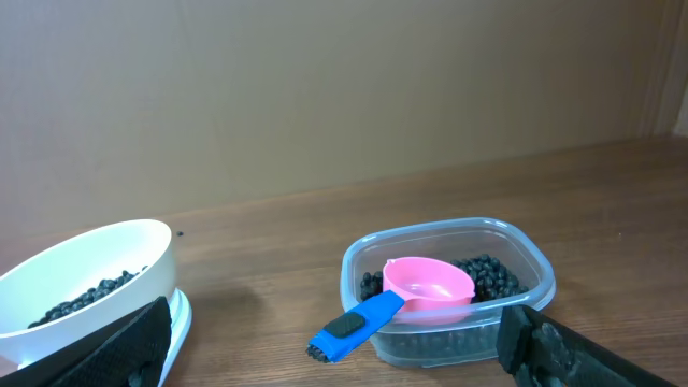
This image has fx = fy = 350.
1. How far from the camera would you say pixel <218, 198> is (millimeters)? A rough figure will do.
646
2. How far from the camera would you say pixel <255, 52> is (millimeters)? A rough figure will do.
531
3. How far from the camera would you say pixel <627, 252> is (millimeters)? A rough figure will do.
356
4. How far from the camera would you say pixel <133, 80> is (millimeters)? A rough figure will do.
552
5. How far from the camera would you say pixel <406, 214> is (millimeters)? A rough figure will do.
503
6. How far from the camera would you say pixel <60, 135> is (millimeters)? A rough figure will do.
595
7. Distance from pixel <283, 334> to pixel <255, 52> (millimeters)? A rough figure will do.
409
